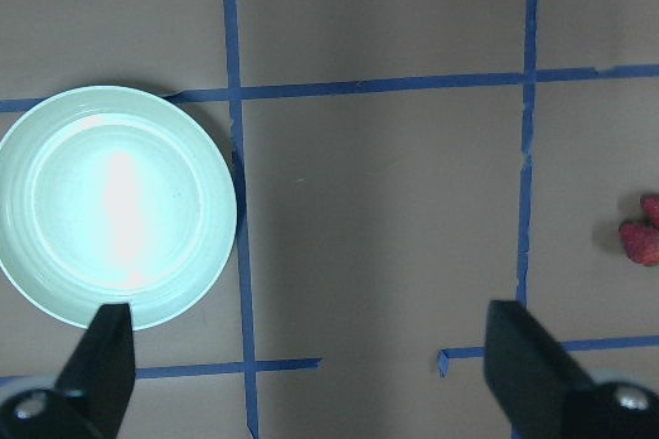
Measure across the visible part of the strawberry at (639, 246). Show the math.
Real size ≈ 3.1 cm
Edges: (639, 225), (639, 263)
Size in the image = 263 - 225 = 38 px
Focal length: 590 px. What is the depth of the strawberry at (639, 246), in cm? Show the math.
Depth = focal length × real size / size in the image = 590 × 3.1 / 38 = 48.1 cm
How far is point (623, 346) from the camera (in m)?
0.526
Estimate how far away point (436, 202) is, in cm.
49.4
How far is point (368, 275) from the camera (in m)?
0.505
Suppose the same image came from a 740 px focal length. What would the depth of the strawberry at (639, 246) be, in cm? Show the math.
Depth = focal length × real size / size in the image = 740 × 3.1 / 38 = 60.4 cm
